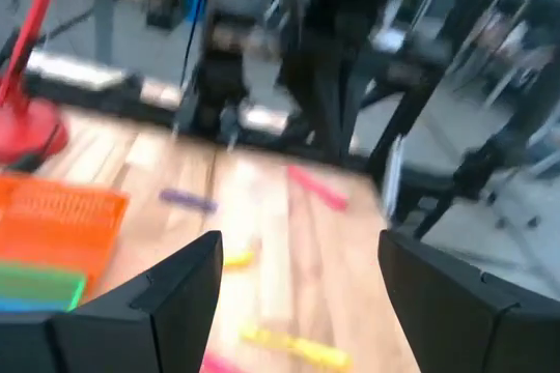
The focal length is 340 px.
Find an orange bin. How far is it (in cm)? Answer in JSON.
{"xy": [37, 224], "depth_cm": 40.8}
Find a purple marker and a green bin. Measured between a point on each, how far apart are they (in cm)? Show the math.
Purple marker: at (188, 200), depth: about 51.3 cm
Green bin: at (1, 282), depth: about 30.4 cm
Offset across the image: about 13.7 cm
Depth offset = 51.3 - 30.4 = 20.9 cm
Straight-line distance = sqrt(offset across the image^2 + depth offset^2) = sqrt(13.7^2 + 20.9^2) = 25.0 cm
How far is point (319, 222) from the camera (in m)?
0.573
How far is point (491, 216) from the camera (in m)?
2.496
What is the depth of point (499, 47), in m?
4.004
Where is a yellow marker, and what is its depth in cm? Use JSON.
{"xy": [289, 347], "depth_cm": 38.6}
